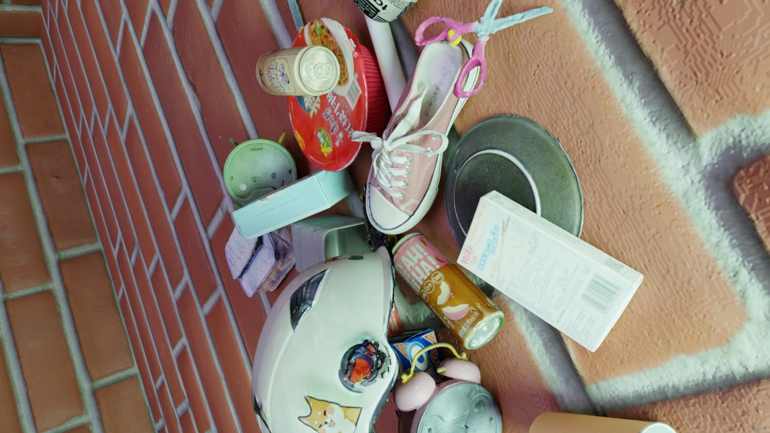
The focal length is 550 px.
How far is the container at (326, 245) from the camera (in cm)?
79.1
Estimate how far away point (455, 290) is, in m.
0.609
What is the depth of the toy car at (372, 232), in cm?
73.1
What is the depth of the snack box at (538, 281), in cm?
52.0
